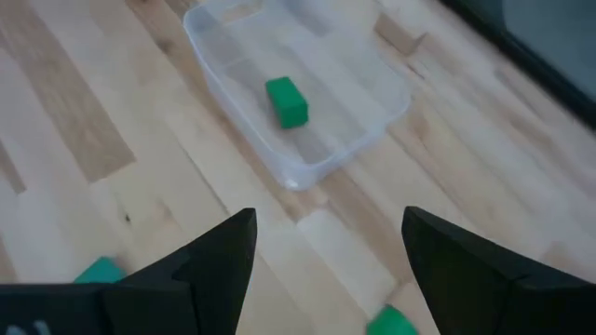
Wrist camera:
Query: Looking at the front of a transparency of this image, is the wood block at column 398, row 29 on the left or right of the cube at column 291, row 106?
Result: right
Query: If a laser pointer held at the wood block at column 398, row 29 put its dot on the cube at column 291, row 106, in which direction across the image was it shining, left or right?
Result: left
